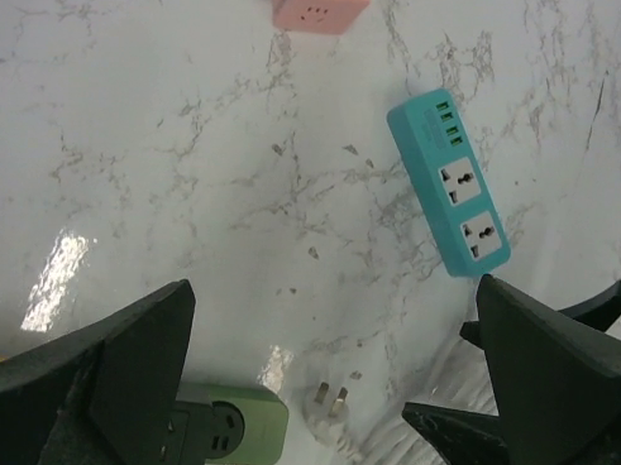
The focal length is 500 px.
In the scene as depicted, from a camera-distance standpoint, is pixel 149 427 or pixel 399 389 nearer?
pixel 149 427

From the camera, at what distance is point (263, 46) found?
39.0 cm

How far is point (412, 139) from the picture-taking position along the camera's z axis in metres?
0.40

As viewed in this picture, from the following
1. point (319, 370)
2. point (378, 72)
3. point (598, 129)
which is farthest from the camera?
point (598, 129)

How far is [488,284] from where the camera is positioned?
138mm

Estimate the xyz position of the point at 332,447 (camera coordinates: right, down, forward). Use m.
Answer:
(0.017, 0.169, 0.387)

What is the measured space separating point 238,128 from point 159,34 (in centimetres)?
8.6

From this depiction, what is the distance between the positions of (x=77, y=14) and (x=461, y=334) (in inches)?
14.00

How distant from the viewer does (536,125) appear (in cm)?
47.7

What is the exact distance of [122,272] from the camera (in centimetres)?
34.6

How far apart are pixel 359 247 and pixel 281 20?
18.8 cm

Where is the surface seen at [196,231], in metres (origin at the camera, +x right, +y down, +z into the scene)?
(-0.082, -0.001, 0.364)

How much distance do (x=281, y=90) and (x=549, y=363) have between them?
1.098ft

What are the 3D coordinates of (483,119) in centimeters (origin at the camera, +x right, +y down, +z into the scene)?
(16.3, -10.6, 45.6)

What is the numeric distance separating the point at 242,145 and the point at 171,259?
9.9cm

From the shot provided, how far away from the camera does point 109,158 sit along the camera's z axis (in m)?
0.35

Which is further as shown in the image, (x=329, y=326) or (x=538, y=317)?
(x=329, y=326)

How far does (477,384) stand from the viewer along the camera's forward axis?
1.424 feet

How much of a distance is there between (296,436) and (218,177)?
0.672 ft

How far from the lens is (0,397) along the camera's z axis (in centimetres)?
7.2

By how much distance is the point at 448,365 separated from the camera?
426 millimetres

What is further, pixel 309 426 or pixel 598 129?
pixel 598 129

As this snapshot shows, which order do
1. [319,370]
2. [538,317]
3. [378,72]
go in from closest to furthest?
[538,317]
[319,370]
[378,72]
